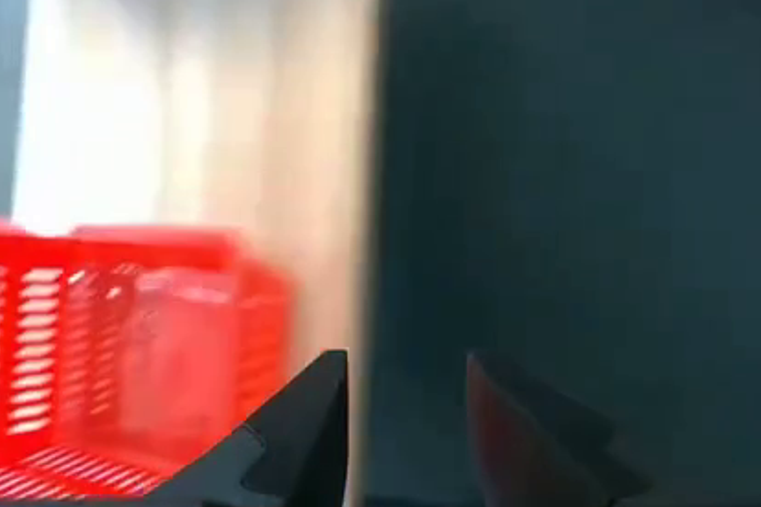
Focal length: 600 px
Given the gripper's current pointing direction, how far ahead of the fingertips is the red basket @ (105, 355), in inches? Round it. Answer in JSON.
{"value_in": 6}
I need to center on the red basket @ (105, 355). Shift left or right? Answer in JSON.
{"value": "left"}
